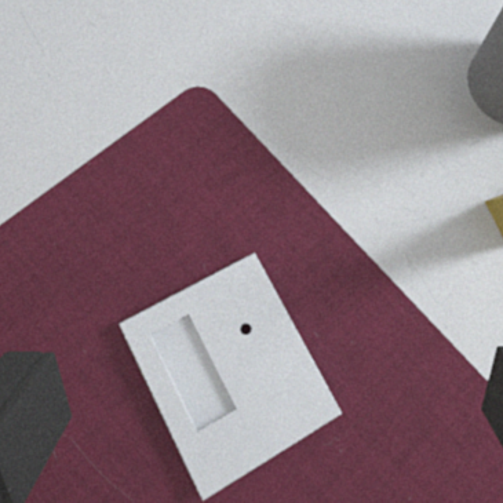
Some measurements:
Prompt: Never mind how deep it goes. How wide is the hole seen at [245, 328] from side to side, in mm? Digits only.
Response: 6

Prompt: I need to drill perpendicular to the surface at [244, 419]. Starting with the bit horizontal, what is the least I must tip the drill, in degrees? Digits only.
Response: 90

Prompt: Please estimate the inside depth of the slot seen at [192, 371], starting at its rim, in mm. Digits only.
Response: 4

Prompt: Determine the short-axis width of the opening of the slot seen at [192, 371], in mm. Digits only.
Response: 21

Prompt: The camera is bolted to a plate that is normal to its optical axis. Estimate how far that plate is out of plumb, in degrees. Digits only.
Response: 79

